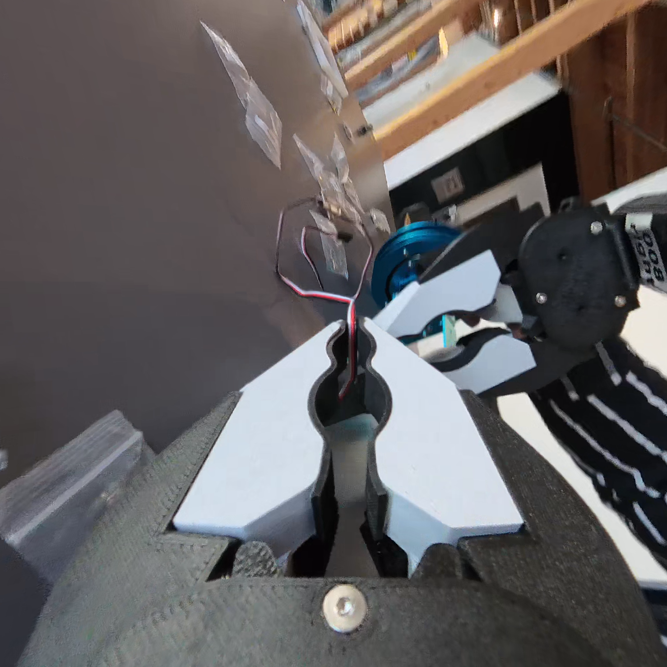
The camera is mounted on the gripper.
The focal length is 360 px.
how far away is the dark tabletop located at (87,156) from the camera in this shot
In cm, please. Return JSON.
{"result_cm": 14.3}
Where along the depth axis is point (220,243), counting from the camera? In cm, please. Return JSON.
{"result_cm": 19.5}
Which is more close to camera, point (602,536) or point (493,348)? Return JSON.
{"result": "point (602,536)"}
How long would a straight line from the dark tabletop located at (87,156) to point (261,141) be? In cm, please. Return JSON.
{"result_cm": 17.6}
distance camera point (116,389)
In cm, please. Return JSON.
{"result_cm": 11.5}
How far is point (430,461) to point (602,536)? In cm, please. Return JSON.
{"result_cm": 3.1}
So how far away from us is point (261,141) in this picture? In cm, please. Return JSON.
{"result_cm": 29.5}
